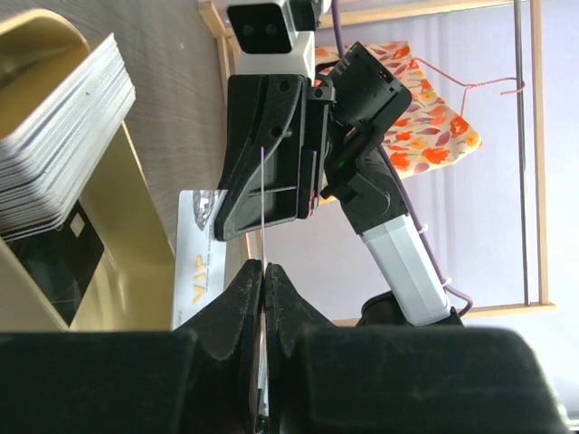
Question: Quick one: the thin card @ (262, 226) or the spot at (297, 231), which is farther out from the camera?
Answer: The spot at (297, 231) sits farther back.

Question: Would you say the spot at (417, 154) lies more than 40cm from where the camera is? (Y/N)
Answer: Y.

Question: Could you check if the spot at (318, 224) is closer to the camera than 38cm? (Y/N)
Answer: N.

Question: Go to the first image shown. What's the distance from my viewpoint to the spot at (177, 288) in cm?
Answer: Approximately 20.1cm.

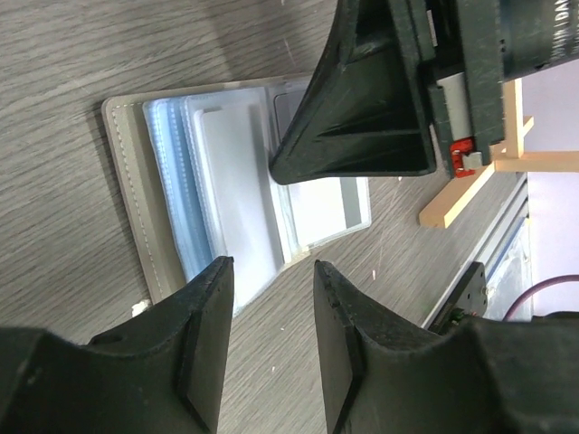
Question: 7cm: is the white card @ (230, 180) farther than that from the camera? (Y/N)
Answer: Y.

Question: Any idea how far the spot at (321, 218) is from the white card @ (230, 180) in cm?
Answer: About 7.2cm apart.

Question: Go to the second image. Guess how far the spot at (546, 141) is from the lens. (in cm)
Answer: Roughly 53.3cm.

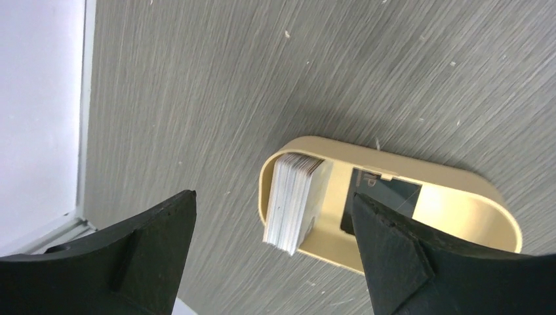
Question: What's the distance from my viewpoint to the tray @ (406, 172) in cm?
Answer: 19.9cm from the camera.

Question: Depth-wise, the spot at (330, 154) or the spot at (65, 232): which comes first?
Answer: Looks like the spot at (330, 154).

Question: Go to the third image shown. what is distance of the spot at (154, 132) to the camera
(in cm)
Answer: Close to 34.5cm.

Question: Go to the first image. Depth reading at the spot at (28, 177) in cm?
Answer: The spot at (28, 177) sits about 9.4cm away.

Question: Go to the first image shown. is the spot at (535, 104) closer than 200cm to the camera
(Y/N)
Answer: Y.

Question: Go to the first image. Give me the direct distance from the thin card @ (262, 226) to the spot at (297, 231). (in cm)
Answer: It's about 67.5cm.

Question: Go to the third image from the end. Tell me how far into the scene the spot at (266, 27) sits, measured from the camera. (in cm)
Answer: 26.4cm or so.

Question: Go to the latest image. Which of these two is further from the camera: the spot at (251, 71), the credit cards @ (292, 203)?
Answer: The farther one is the spot at (251, 71).

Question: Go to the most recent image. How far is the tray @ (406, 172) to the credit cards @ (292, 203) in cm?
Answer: 8.7cm or so.

